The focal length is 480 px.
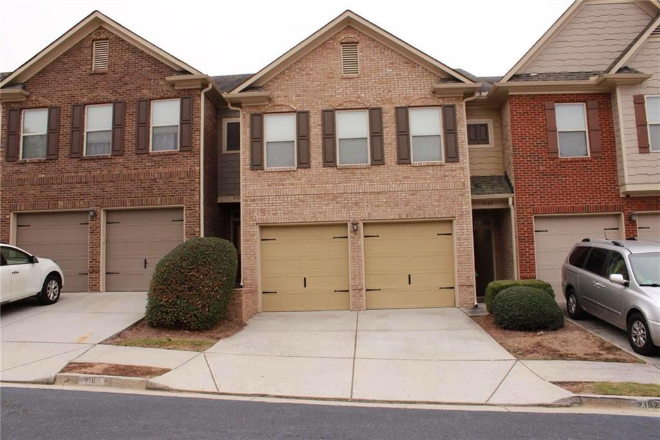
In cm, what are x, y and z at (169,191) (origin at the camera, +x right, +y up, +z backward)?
(-452, 81, -1349)

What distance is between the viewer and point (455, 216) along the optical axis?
12.8m

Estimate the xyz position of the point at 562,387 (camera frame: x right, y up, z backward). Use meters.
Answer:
(3.26, -2.34, -6.68)

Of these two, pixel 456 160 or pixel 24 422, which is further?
pixel 456 160

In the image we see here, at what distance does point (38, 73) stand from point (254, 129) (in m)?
6.97

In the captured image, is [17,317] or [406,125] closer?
[17,317]

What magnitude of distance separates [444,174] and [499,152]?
251 centimetres

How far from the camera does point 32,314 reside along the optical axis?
11.0 metres

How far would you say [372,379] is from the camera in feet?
23.4

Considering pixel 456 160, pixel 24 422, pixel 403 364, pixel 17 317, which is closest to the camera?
pixel 24 422

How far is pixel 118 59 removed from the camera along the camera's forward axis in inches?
559

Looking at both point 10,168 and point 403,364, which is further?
point 10,168

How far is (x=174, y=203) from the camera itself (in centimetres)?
1343

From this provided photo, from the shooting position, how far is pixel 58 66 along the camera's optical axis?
47.1 ft

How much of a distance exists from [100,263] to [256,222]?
466 cm

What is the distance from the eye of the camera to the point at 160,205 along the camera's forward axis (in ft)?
44.2

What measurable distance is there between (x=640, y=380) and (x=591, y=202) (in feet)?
23.4

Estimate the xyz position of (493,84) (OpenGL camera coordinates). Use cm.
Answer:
(465, 384, -1361)

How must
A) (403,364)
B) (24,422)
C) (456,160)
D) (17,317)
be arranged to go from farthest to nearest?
(456,160)
(17,317)
(403,364)
(24,422)

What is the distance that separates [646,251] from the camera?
918 centimetres

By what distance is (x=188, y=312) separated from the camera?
986 centimetres

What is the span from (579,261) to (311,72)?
27.8ft

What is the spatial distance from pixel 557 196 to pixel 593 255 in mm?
3075
